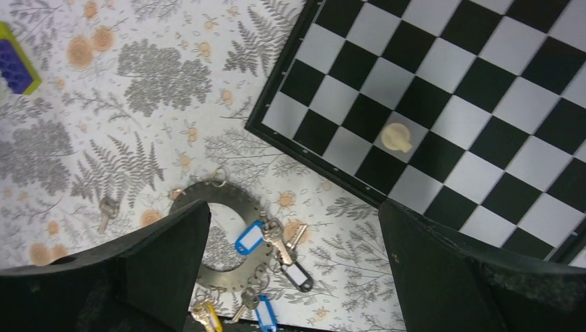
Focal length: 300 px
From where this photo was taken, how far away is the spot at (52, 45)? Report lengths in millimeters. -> 387
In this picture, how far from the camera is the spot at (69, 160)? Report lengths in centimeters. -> 40.4
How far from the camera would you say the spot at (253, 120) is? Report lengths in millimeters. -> 308
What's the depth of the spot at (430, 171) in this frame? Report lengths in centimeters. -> 27.2
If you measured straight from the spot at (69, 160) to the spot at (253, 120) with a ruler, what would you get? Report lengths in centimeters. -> 28.6
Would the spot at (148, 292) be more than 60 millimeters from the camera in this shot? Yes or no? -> Yes
